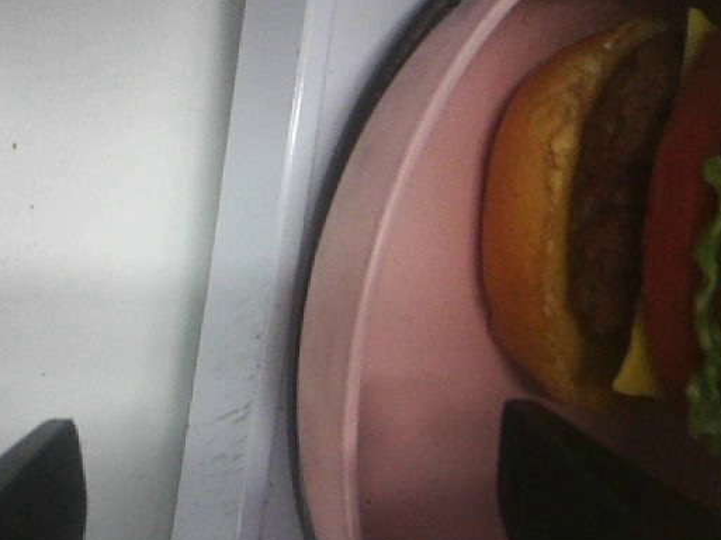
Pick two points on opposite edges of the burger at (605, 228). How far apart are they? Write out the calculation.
Real span ~ 9.8 cm
Edge pixels: (605, 30), (605, 409)
Span in the image = 409 - 30 = 379 px
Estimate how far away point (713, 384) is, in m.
0.150
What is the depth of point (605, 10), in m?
0.187
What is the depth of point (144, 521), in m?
0.210
